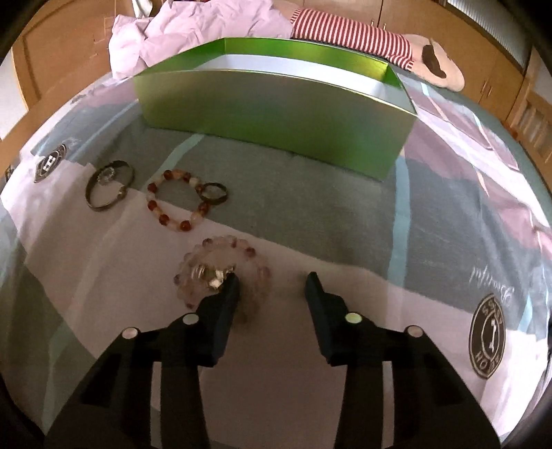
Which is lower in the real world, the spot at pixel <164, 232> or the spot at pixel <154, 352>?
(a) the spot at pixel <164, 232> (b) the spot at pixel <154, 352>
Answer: a
